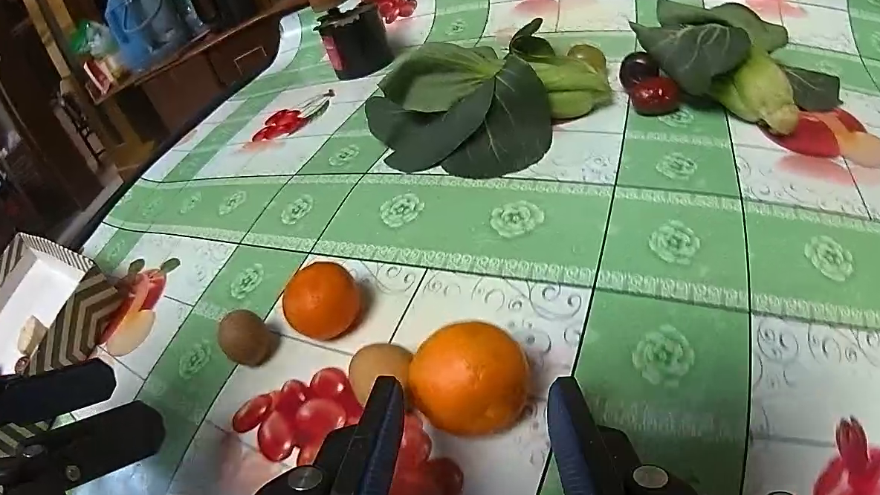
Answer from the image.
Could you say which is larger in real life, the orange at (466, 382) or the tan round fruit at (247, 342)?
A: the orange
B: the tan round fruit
A
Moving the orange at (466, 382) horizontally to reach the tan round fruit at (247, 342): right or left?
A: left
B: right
A
